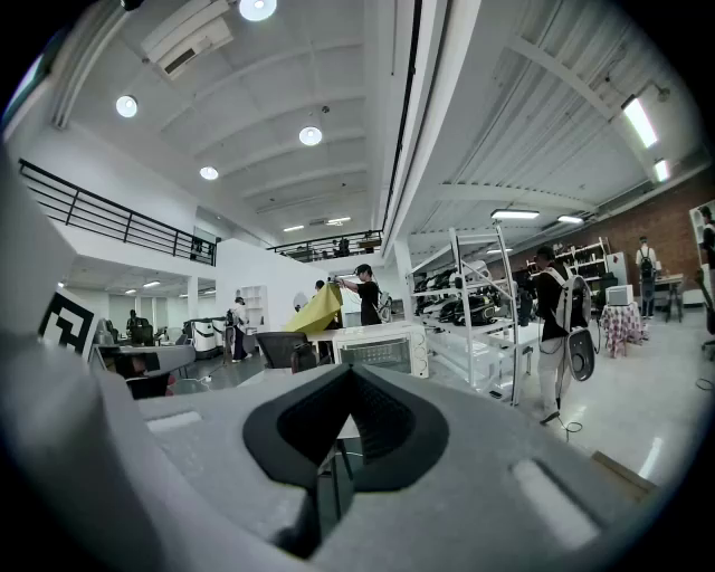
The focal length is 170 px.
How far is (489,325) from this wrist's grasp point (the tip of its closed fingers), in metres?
1.885

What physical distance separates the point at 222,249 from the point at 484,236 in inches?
257.76

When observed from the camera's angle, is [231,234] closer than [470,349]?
No

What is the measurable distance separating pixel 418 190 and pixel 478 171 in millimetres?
960

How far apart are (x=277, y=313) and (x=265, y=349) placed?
3.267 m

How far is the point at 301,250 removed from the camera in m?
6.308

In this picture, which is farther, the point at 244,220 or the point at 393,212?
the point at 244,220

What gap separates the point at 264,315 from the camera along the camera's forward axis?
4.284 m

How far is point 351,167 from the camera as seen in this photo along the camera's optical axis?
536.6 cm

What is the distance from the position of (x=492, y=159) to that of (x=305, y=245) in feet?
20.399

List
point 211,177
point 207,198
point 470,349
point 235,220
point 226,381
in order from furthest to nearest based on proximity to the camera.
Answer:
point 235,220, point 207,198, point 211,177, point 226,381, point 470,349

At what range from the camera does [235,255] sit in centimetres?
463.5

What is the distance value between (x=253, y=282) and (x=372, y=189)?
212.49 inches

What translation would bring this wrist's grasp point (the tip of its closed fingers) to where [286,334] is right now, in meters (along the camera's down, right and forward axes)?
(0.345, -0.513, 1.104)

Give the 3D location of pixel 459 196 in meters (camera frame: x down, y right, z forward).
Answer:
(-1.229, 1.489, 2.029)

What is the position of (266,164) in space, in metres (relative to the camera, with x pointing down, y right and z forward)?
(-3.933, -2.948, 4.609)

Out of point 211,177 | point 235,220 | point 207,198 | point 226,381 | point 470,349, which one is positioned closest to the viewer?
point 470,349

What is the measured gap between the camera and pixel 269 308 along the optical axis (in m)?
4.325

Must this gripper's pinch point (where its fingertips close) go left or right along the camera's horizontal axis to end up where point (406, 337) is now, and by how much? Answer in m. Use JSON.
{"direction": "right", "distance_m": 0.239}

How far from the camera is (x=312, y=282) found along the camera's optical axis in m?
4.509

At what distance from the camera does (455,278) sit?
140.9 centimetres

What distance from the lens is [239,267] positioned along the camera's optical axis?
4.544 metres

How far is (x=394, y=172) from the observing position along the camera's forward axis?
302.2 cm

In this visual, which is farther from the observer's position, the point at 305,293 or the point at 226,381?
the point at 305,293

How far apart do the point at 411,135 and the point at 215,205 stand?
6807 mm

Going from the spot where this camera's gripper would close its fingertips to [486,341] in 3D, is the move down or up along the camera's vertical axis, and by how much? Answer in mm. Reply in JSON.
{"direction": "down", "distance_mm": 757}

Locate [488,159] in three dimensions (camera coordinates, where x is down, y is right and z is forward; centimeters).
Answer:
(-150.4, 163.2, 146.4)
